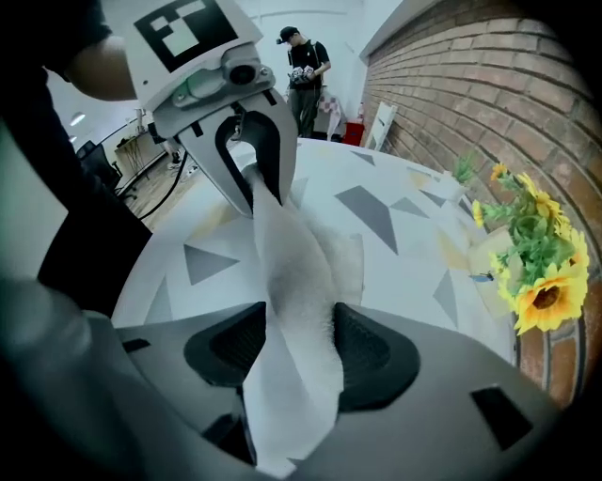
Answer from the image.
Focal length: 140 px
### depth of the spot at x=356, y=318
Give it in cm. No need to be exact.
7 cm

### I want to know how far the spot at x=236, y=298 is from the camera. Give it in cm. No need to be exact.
12 cm

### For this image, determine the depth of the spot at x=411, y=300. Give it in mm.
120 mm

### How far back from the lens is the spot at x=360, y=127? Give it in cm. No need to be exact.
136 cm

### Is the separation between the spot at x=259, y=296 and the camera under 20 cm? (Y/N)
Y

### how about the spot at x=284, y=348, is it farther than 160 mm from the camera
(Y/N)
N

